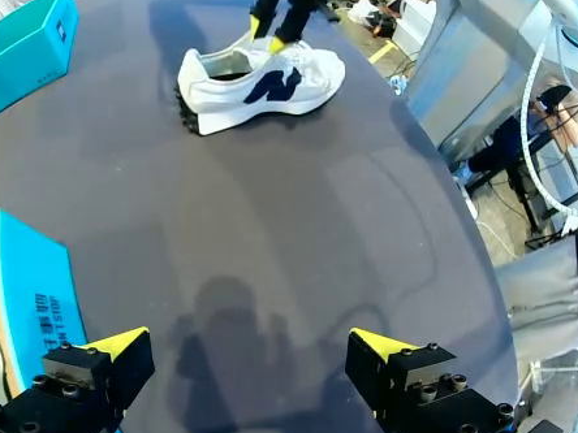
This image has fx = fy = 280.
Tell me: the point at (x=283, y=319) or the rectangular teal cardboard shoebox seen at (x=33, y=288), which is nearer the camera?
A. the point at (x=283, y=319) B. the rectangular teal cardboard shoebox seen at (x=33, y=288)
B.
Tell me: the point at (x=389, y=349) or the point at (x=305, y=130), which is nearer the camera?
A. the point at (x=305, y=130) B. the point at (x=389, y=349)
B.
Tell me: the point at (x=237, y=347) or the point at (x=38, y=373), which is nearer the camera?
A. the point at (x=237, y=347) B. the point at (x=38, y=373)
B.
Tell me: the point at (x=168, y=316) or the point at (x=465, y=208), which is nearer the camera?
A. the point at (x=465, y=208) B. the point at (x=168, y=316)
B.
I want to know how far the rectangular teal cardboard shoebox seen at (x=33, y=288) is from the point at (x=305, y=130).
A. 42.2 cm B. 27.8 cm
A.
